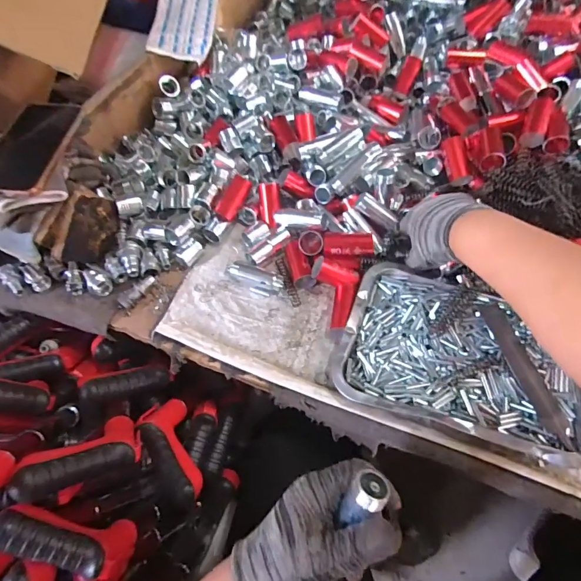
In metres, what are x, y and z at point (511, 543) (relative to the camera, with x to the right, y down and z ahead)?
(0.477, 0.545, 0.855)

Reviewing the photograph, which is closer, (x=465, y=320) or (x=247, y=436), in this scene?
(x=465, y=320)

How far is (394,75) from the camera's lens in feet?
2.315

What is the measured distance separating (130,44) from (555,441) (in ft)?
2.809

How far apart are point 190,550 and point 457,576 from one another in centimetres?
60.4

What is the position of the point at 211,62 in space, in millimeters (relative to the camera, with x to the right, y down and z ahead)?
(-130, -379, 658)

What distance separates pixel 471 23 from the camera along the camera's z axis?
0.661m

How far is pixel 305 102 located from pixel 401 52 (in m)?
0.227

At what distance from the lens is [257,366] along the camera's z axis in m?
0.457

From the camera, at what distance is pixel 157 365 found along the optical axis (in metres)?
0.556

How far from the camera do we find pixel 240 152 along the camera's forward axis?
1.929ft

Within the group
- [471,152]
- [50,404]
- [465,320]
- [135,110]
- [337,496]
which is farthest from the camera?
[135,110]

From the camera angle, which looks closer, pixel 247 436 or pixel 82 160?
pixel 82 160

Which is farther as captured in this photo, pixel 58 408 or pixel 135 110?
pixel 135 110

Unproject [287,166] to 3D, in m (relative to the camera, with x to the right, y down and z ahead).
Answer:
(-0.005, -0.184, 0.588)

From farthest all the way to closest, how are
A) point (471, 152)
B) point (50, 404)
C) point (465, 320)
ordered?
point (471, 152)
point (50, 404)
point (465, 320)

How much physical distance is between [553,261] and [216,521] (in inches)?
22.53

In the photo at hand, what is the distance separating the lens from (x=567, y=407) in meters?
0.405

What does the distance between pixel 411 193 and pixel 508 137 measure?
0.150 meters

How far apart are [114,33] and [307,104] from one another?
370 mm

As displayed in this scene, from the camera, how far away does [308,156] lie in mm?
563

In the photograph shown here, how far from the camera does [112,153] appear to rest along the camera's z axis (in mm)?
593

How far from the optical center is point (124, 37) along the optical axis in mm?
697
